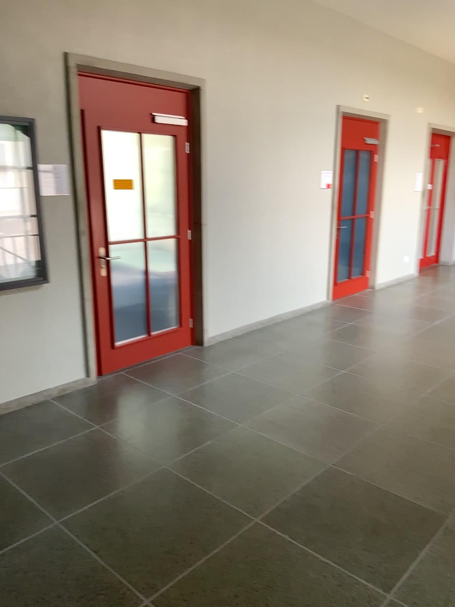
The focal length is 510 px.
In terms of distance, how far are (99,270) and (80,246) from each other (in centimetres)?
25

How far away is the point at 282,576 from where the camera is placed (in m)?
2.12

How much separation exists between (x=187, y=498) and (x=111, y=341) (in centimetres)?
196

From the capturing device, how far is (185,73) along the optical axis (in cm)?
430

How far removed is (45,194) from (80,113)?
0.66 metres

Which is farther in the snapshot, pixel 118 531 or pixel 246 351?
pixel 246 351

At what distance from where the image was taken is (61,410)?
359 centimetres

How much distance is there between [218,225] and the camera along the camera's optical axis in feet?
16.2

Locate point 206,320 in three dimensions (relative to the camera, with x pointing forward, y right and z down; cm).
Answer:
(498, -20, 23)

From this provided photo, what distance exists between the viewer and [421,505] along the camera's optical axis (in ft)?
8.45

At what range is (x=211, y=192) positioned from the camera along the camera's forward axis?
4.81 m

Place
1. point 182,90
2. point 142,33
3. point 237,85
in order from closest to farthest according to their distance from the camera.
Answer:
point 142,33, point 182,90, point 237,85

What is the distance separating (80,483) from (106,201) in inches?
86.9

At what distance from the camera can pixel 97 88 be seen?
12.4 ft

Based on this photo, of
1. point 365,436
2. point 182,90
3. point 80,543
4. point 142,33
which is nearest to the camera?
point 80,543

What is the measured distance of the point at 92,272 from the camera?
3.94 meters

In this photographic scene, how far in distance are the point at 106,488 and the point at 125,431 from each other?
2.06 feet

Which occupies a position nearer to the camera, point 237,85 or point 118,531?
point 118,531

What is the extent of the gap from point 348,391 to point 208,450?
1.38m

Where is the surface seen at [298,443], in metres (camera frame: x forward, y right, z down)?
(3.18, 0.45, 0.92)

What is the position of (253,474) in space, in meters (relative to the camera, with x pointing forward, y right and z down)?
(2.84, 0.15, 1.00)

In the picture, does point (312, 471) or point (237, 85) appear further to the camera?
point (237, 85)

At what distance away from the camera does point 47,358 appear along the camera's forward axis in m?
3.79
